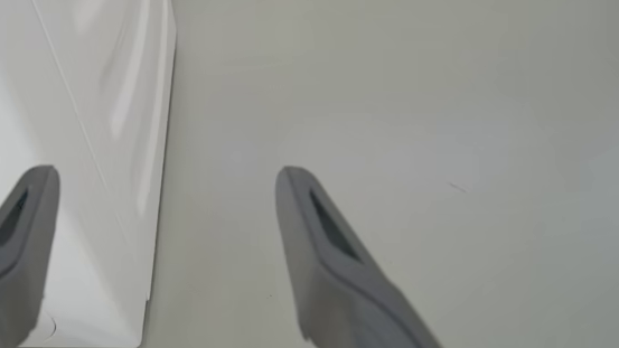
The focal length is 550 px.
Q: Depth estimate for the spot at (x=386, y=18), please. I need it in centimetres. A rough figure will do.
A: 66 cm.
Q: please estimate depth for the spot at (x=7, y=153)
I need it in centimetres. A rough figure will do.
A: 22 cm.
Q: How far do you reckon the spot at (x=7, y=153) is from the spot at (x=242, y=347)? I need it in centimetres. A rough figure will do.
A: 26 cm.
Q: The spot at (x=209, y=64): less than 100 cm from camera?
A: Yes.
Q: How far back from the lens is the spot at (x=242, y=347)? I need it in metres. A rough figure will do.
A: 0.43 m.
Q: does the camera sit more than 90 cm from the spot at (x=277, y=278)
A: No.
